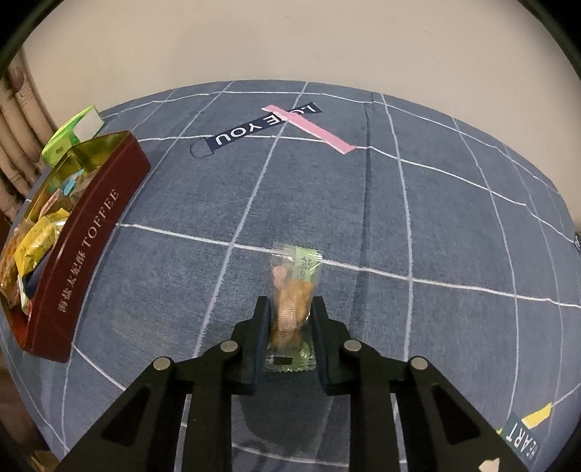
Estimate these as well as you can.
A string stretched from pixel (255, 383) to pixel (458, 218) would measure 7.9 in.
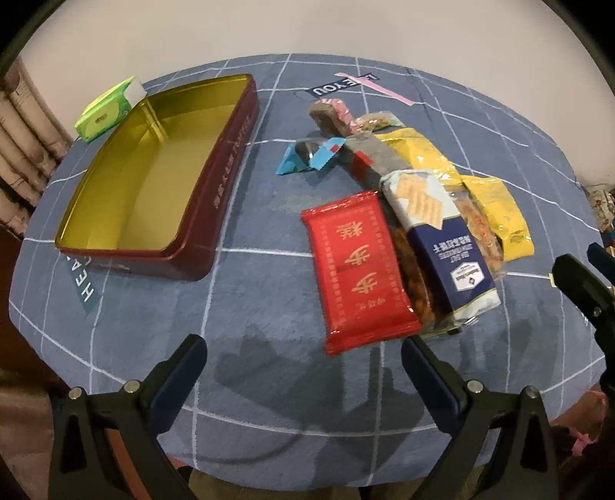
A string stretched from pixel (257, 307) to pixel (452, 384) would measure 5.1 in.
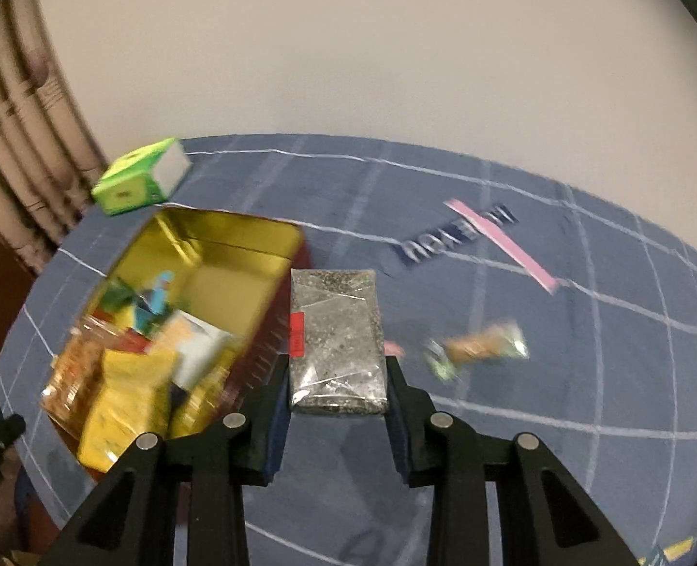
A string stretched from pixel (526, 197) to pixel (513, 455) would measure 12.2 in.
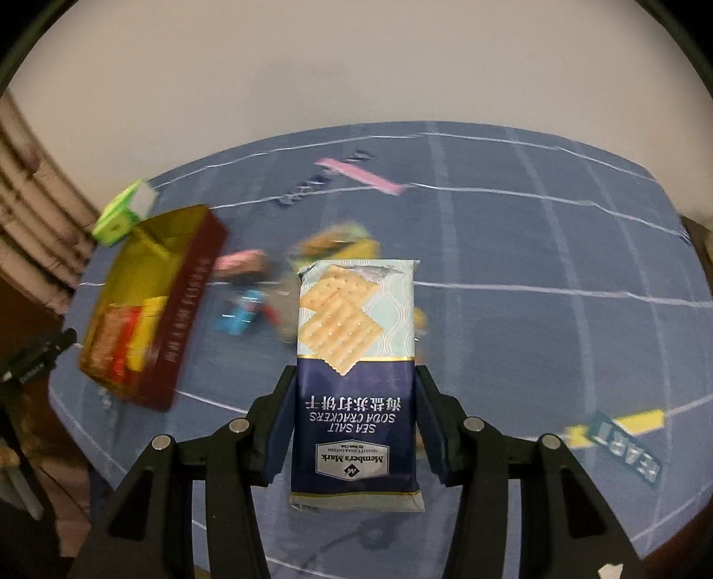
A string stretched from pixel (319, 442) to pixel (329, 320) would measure 2.0 in.
